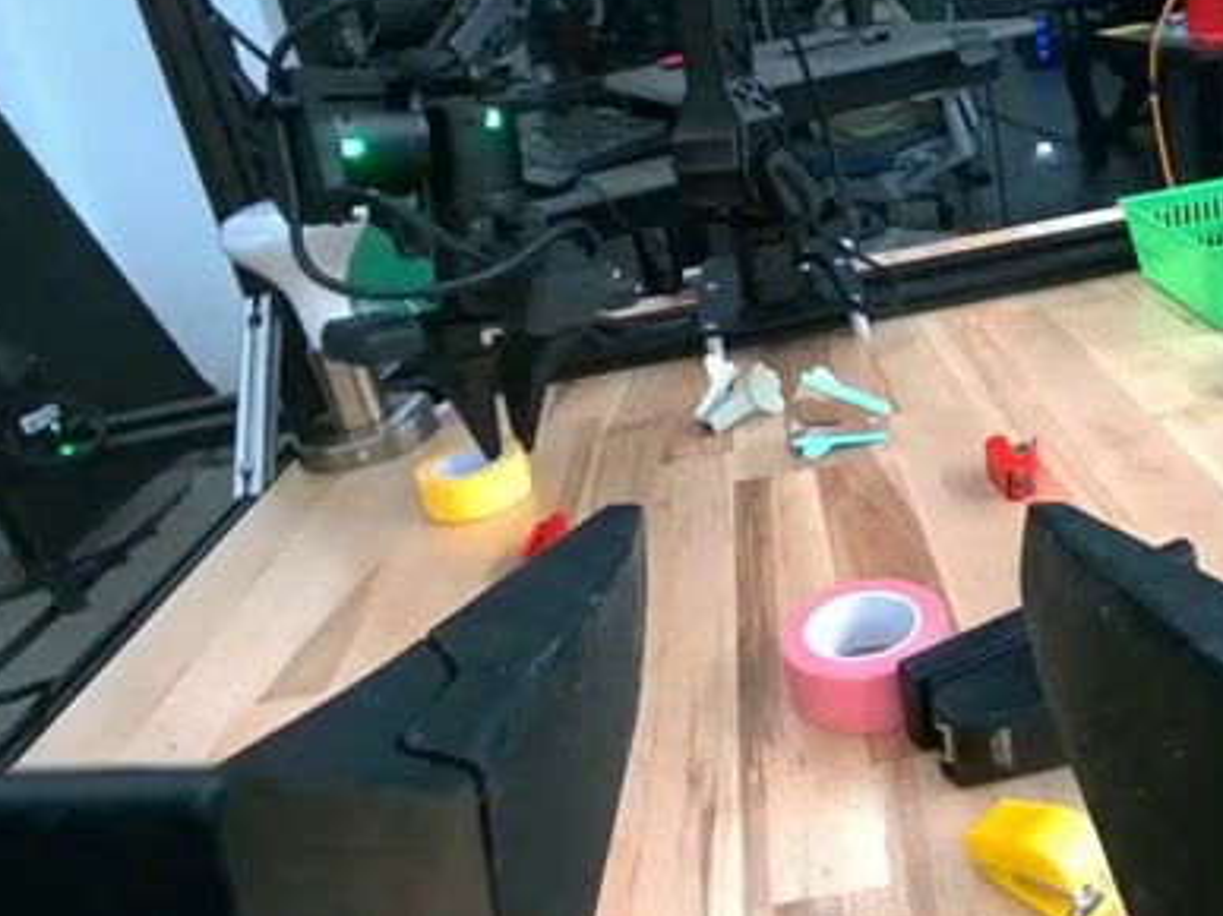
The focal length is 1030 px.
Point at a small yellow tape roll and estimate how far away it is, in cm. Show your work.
Pixel: (469, 488)
Endpoints: (418, 486), (529, 486)
Apparent size = 529 − 418 = 111 px
Real size ≈ 6.1 cm
Distance from the camera = focal length × real size / apparent size = 1030 × 6.1 / 111 = 56.6 cm
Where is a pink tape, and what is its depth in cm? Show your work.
Pixel: (864, 623)
Endpoints: (783, 666), (915, 653)
Apparent size = √((915 − 783)² + (666 − 653)²) = 133 px
Real size ≈ 4.7 cm
Distance from the camera = focal length × real size / apparent size = 1030 × 4.7 / 133 = 36.4 cm
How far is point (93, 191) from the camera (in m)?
2.446
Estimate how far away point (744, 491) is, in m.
0.547
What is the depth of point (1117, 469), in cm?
49.2
